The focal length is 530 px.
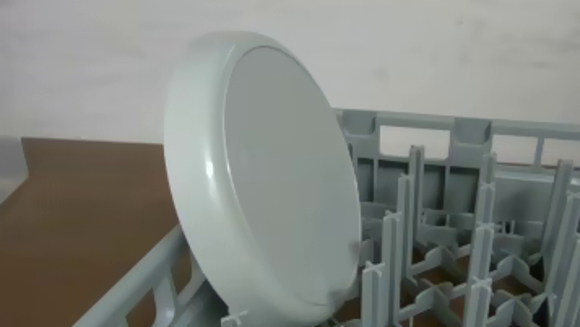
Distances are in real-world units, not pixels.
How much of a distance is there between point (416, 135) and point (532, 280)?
0.182m

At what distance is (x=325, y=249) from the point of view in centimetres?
31.7

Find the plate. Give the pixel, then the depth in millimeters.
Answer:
(265, 181), 277 millimeters

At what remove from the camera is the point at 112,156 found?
0.675 m

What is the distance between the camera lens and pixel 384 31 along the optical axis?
22.66 inches

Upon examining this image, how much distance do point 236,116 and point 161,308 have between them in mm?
107

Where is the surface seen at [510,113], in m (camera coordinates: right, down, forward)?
(0.247, -0.056, 0.574)

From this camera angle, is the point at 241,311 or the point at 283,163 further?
the point at 283,163

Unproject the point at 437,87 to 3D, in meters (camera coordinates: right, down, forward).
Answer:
(0.165, -0.084, 0.584)

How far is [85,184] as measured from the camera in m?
0.608

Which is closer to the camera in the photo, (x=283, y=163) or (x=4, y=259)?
(x=283, y=163)

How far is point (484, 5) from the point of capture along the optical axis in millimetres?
541

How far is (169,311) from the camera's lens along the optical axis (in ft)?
0.910

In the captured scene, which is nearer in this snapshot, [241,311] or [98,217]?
[241,311]

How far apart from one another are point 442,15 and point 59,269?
0.440 m

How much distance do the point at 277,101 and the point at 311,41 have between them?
0.309m

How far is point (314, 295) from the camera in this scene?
0.946 ft

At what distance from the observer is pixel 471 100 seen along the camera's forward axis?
58.0 cm
